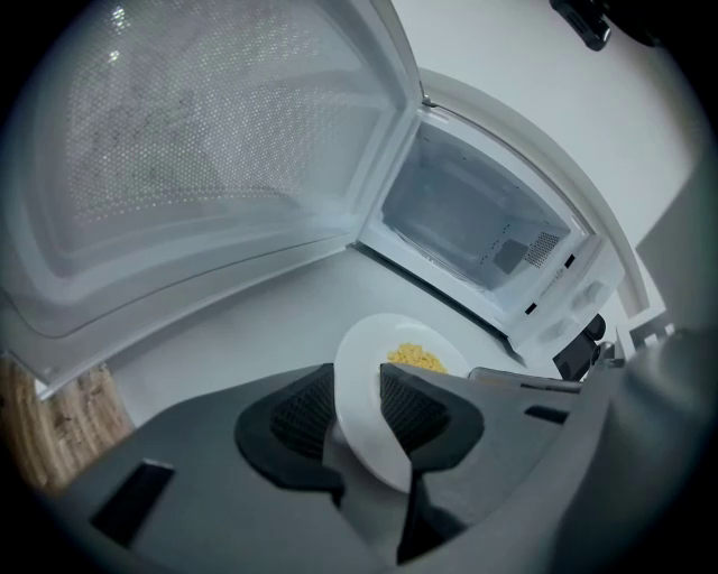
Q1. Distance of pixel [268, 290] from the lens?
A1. about 13.9 cm

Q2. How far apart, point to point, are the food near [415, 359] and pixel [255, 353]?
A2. about 12.3 cm

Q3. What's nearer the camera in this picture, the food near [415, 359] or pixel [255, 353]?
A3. pixel [255, 353]

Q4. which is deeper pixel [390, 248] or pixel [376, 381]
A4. pixel [390, 248]

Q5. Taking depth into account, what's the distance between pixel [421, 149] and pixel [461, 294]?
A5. about 30.1 cm

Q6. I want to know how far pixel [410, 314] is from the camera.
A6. about 20.6 cm

